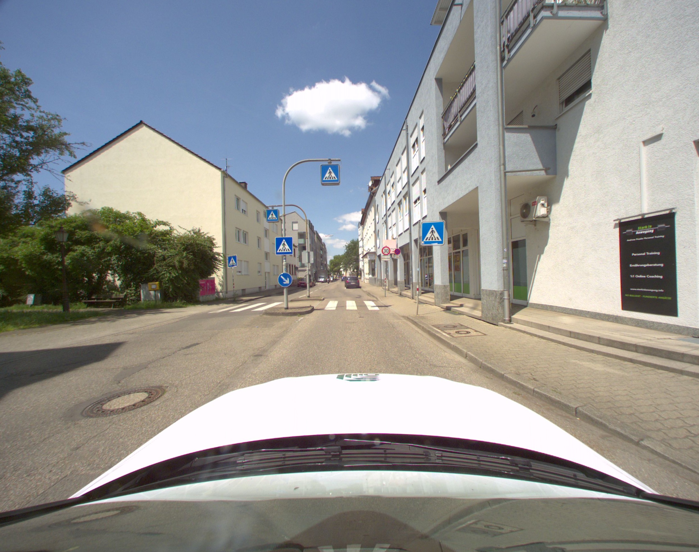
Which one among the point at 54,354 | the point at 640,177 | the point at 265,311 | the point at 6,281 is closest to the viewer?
the point at 640,177

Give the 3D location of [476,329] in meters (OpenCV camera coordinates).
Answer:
(3.01, 1.34, 6.44)

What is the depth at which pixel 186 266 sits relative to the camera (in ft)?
49.0

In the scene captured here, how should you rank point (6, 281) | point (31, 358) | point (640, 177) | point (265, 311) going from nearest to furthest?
point (640, 177), point (31, 358), point (265, 311), point (6, 281)

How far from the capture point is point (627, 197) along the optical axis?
5280 mm

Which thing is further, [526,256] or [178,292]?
[178,292]

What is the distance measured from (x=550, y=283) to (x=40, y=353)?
1292cm

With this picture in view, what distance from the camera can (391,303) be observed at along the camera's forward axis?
1441 cm

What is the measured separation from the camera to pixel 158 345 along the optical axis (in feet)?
20.5

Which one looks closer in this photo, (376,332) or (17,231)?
(376,332)

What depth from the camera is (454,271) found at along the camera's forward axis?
43.7 feet

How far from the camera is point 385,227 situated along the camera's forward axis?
987 inches

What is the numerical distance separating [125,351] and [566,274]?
35.4ft

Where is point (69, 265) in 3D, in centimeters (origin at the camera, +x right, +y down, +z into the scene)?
(-1597, -50, 1466)

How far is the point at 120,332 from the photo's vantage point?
827 cm

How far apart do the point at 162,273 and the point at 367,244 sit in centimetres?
3154

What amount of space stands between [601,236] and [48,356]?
41.2ft

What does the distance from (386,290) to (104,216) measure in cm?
2073

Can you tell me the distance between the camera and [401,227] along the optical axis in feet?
59.6

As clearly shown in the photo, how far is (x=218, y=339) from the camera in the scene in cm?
662

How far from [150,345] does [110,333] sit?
334 centimetres

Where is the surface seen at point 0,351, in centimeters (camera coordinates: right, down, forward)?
(-848, 181, 627)

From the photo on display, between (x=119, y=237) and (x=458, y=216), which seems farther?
(x=119, y=237)
